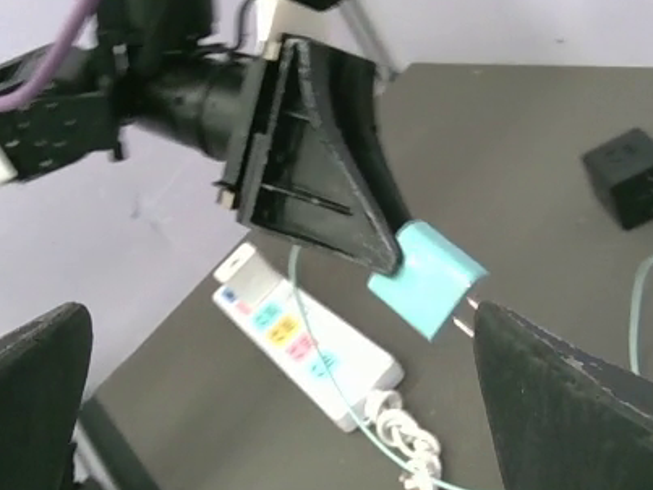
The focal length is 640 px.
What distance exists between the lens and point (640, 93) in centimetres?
71.3

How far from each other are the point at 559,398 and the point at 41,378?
91 millimetres

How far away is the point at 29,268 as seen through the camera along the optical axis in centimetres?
83.7

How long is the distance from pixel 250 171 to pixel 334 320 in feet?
1.198

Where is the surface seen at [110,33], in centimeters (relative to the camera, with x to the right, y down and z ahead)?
(-12.0, -11.7, 34.3)

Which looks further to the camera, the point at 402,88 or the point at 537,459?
the point at 402,88

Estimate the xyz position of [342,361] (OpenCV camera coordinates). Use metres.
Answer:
(0.015, 0.112, 0.620)

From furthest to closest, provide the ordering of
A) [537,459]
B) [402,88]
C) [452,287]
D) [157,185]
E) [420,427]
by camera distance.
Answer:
[402,88]
[157,185]
[420,427]
[452,287]
[537,459]

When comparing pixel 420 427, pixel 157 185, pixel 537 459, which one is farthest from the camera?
pixel 157 185

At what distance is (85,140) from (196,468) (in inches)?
16.71

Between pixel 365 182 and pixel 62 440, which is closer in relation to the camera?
pixel 62 440

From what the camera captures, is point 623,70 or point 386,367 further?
point 623,70

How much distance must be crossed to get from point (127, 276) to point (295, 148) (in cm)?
66.5

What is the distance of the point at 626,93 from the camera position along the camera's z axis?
72.6cm

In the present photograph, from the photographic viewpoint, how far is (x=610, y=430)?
3.46 inches

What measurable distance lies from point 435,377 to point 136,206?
20.38 inches

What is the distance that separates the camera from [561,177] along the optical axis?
26.95 inches

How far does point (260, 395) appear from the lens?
0.689 m

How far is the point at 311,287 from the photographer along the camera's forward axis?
30.29 inches

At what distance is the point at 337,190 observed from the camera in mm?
313

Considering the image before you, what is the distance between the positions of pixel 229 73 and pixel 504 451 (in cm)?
27.3

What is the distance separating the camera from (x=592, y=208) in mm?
636

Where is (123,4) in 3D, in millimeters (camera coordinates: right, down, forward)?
(-110, -131, 336)
